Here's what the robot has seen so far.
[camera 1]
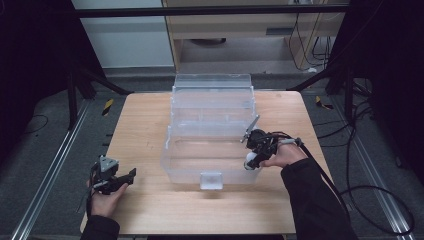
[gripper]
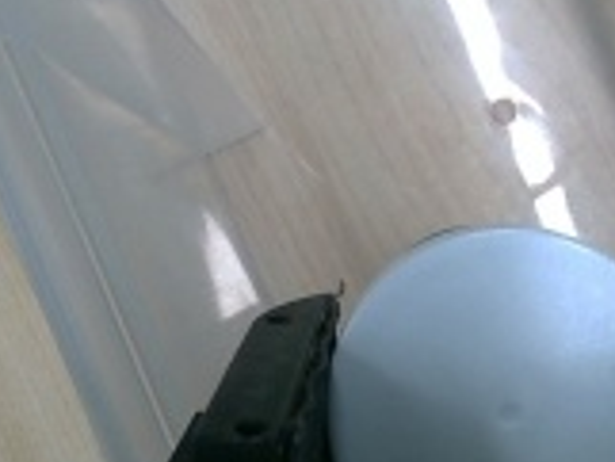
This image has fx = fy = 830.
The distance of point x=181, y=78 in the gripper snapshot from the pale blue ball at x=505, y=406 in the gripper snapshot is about 5.7 inches.
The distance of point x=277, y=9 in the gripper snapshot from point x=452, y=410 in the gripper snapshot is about 5.6 inches.
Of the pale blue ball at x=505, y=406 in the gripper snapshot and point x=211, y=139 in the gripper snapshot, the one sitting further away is point x=211, y=139 in the gripper snapshot.
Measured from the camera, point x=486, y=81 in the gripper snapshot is 7.7 inches away.
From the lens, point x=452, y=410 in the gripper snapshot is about 3.1 inches away.
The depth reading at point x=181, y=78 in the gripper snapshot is 8.0 inches.
